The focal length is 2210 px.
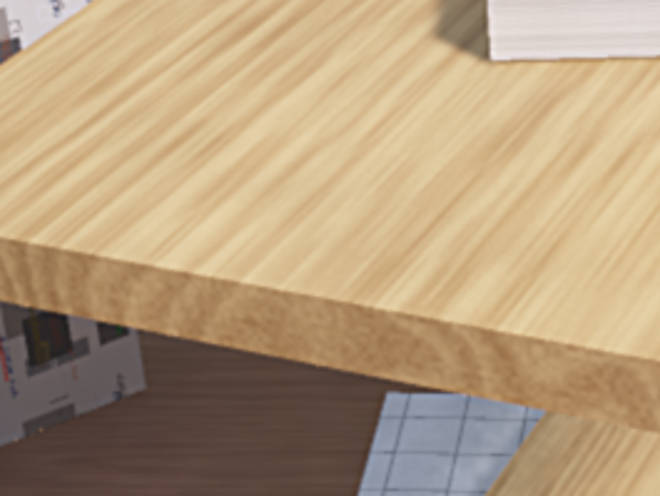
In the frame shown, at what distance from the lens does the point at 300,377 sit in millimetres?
816

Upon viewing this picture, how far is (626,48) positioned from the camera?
1.373 feet

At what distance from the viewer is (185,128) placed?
1.354ft

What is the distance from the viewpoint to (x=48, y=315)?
0.784m
